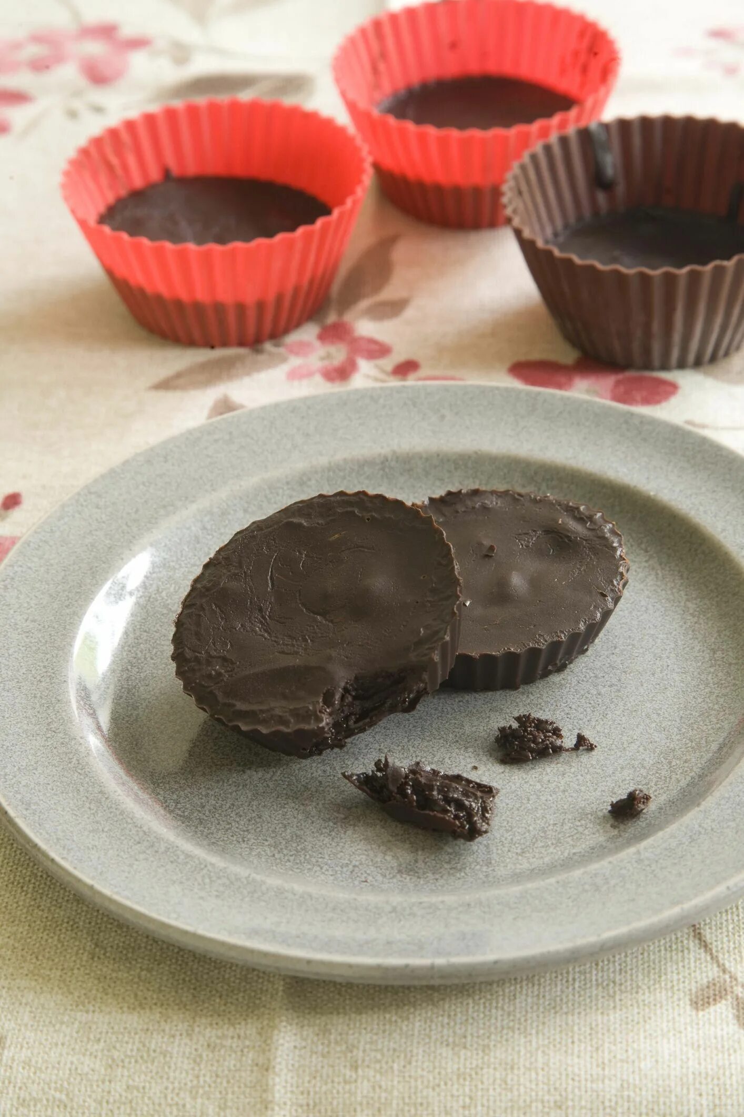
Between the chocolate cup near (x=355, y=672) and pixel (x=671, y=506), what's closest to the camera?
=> The chocolate cup near (x=355, y=672)
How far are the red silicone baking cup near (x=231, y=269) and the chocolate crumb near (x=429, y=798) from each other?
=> Around 0.154 meters
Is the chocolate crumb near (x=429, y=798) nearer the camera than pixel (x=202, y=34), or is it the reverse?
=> The chocolate crumb near (x=429, y=798)
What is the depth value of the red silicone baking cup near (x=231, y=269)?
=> Around 0.415 meters
